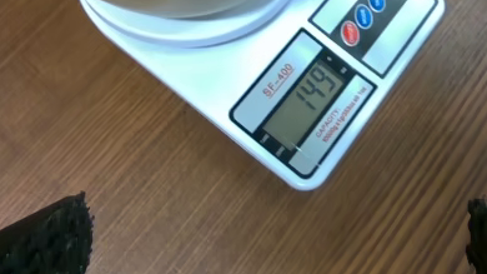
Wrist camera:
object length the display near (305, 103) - 5.1 cm
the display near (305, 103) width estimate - 2.1 cm
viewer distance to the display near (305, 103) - 22.5 cm
